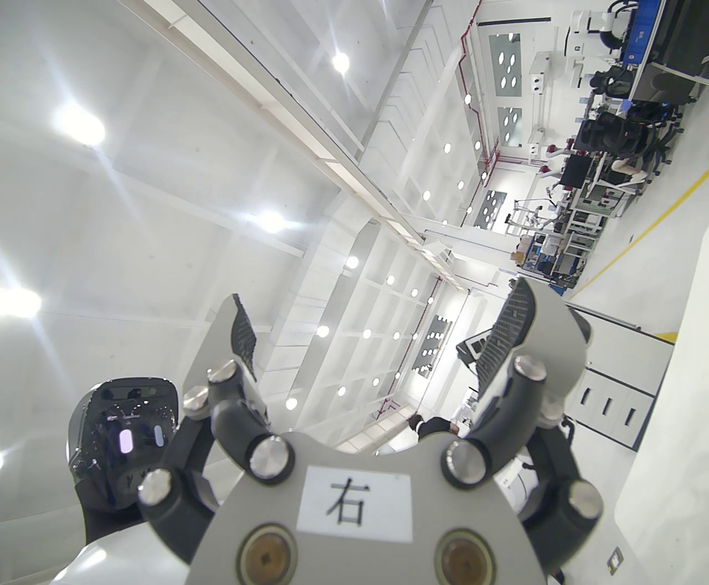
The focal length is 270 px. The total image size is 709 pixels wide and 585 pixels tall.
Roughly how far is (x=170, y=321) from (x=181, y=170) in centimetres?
205.5

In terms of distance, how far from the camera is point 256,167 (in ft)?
12.37

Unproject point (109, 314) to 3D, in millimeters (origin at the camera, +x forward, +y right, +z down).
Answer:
(2999, -3160, 450)

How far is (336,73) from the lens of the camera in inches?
167.52

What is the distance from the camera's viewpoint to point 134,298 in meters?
3.20

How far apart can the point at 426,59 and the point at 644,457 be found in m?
6.52

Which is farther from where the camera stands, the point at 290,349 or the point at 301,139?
the point at 290,349

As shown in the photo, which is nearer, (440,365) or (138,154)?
(138,154)

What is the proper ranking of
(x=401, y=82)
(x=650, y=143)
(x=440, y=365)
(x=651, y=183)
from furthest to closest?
(x=440, y=365) → (x=401, y=82) → (x=651, y=183) → (x=650, y=143)

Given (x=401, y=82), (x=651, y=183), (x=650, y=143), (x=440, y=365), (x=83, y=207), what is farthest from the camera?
(x=440, y=365)

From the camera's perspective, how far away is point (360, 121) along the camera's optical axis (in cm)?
489.4

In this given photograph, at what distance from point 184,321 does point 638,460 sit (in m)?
4.57

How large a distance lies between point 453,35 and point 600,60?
3.26m

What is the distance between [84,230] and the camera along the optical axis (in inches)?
102.85

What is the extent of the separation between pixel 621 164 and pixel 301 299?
5.09 m

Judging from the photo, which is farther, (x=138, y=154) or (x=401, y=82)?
(x=401, y=82)

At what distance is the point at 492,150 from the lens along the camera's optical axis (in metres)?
8.18

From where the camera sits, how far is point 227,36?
99.97 inches

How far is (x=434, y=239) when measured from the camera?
21.386ft

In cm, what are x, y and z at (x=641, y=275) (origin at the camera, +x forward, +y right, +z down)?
(274.0, 298.7, -3.6)

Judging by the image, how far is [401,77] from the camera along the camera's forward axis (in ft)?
16.13

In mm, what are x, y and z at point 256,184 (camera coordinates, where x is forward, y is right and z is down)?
(3844, -1590, -1402)

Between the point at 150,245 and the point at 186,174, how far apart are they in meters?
1.00
